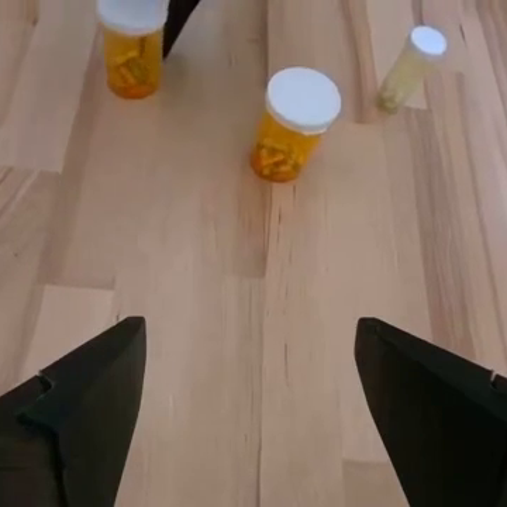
If the next step is grabbing the white round cap @ (428,40), which way, right or left in the camera image, should the gripper head? Right
Suppose the small orange medicine bottle @ (303,92) and the white round cap @ (428,40) trade spots. Would the small orange medicine bottle @ (303,92) then be the one farther right in the image? Yes
